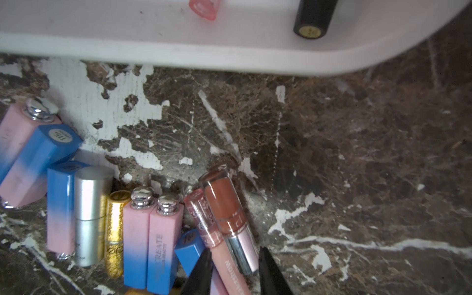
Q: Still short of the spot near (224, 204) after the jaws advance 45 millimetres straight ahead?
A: no
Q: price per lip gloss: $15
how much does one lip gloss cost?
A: one lip gloss costs $15.
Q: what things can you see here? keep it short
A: cosmetic tubes, a white tray, a marbled surface, dark gripper tips
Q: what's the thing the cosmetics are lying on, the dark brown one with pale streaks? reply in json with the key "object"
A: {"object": "marble-look surface"}
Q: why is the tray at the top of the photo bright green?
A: it isn't green, the tray at the top is white.
